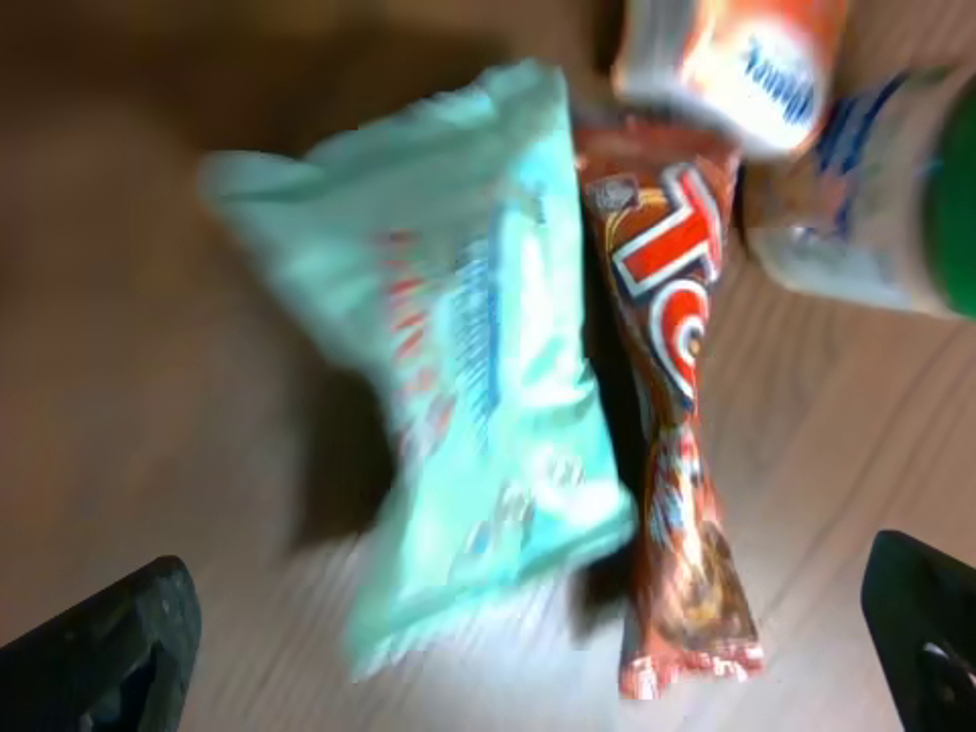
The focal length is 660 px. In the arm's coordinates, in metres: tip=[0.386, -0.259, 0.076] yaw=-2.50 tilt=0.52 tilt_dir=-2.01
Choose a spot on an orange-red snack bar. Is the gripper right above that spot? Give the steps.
Orange-red snack bar: at (674, 407)
Spot straight below the gripper: (401, 482)
Gap right in the image ≈ 0.075 m
Gap up in the image ≈ 0.007 m
Image right, in the arm's axes = (cos(yaw), sin(yaw)) = (cos(-2.50), sin(-2.50)) = (-0.801, -0.598)
Image up, in the arm's axes = (-sin(yaw), cos(yaw)) = (0.598, -0.801)
Move = gap right × image right + gap up × image up = 0.075 × (-0.801, -0.598) + 0.007 × (0.598, -0.801) = (-0.056, -0.050) m
Target = tip + move = (0.386, -0.259) + (-0.056, -0.050) = (0.330, -0.309) m
Length of the move = √((-0.056)² + (-0.050)²) = 0.075 m
Lined up (within 0.02 m)? 0.075 ≥ 0.02, so no
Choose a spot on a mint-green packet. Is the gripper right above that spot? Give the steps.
Mint-green packet: at (480, 387)
Spot straight below the gripper: (401, 482)
Gap right in the image ≈ 0.018 m
Gap up in the image ≈ 0.019 m
Image right, in the arm's axes = (cos(yaw), sin(yaw)) = (cos(-2.50), sin(-2.50)) = (-0.801, -0.598)
Image up, in the arm's axes = (-sin(yaw), cos(yaw)) = (0.598, -0.801)
Move = gap right × image right + gap up × image up = 0.018 × (-0.801, -0.598) + 0.019 × (0.598, -0.801) = (-0.003, -0.026) m
Target = tip + move = (0.386, -0.259) + (-0.003, -0.026) = (0.383, -0.285) m
Length of the move = √((-0.003)² + (-0.026)²) = 0.026 m
Lined up (within 0.02 m)? 0.026 ≥ 0.02, so no
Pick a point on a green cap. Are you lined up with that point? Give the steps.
Green cap: at (968, 194)
Spot straight below the gripper: (401, 482)
Gap right in the image ≈ 0.125 m
Gap up in the image ≈ 0.062 m
Image right, in the arm's axes = (cos(yaw), sin(yaw)) = (cos(-2.50), sin(-2.50)) = (-0.801, -0.598)
Image up, in the arm's axes = (-sin(yaw), cos(yaw)) = (0.598, -0.801)
Move = gap right × image right + gap up × image up = 0.125 × (-0.801, -0.598) + 0.062 × (0.598, -0.801) = (-0.063, -0.124) m
Target = tip + move = (0.386, -0.259) + (-0.063, -0.124) = (0.323, -0.383) m
Length of the move = √((-0.063)² + (-0.124)²) = 0.139 m
Lined up (within 0.02 m)? 0.139 ≥ 0.02, so no
